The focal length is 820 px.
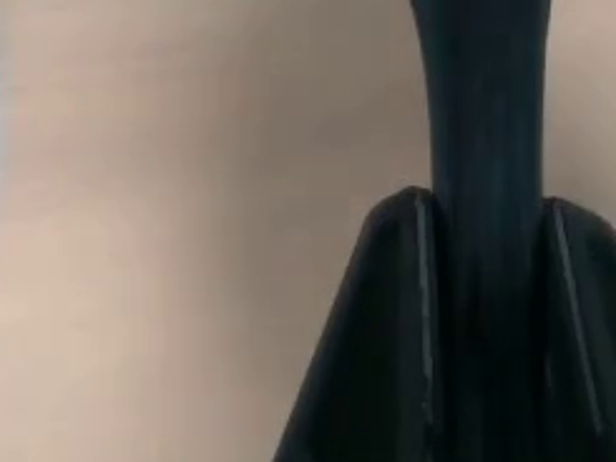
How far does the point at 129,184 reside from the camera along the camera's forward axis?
10.21 inches

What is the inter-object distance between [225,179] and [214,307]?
0.039m

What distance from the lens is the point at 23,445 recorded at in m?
0.244

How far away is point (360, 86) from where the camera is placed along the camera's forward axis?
0.247 meters

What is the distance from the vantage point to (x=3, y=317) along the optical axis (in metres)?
0.256

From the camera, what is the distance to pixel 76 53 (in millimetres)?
278

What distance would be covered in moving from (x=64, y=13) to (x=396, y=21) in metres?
0.111

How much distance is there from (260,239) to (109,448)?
0.071 meters

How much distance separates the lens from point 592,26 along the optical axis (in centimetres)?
23.2

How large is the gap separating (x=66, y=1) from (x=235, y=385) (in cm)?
14.2

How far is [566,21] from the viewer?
0.772ft

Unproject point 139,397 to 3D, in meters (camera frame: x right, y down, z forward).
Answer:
(-0.046, 0.047, 0.238)

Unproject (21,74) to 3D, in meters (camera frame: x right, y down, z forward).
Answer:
(-0.090, -0.050, 0.280)

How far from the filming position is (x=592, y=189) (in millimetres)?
217

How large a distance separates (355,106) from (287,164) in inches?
1.04

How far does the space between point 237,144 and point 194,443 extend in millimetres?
88

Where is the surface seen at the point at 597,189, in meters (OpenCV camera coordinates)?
(0.079, -0.011, 0.217)

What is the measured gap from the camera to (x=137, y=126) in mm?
264
